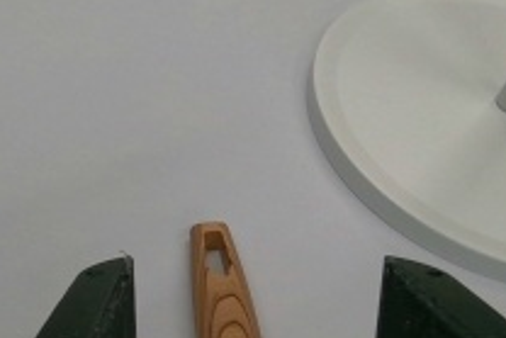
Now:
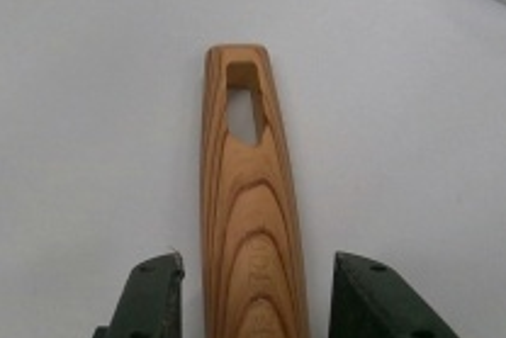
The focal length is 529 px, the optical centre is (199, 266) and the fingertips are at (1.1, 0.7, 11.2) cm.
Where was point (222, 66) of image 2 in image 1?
[201, 234]
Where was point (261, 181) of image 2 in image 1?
[231, 294]
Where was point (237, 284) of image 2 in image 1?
out of view
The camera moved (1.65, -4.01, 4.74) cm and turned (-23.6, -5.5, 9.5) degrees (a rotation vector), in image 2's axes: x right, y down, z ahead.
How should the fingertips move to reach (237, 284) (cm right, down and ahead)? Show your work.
Same point in image 1: out of view, so can't triangulate
Depth ≈ 9.6 cm
Right of the camera = (x − centre x) × depth ÷ focal length = (237 − 199) × 9.6 ÷ 529 = 0.7 cm
Down from the camera = (y − centre y) × depth ÷ focal length = (284 − 266) × 9.6 ÷ 529 = 0.3 cm
Offset = (right, down, depth) − fingertips = (0.7, 0.3, 9.6) − (1.1, 0.7, 11.2) = (-0.4, -0.4, -1.6) cm
Would the fingertips close on that exact spot? yes
